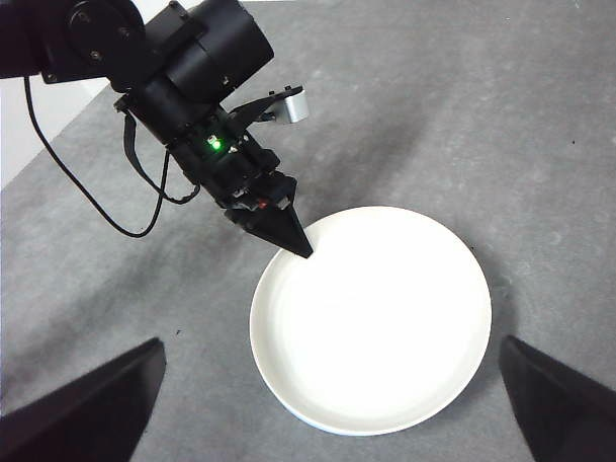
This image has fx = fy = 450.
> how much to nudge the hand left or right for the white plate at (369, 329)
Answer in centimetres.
3.3 cm to the right
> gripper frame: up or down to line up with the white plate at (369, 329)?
down
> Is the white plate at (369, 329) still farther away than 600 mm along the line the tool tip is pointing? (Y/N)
N
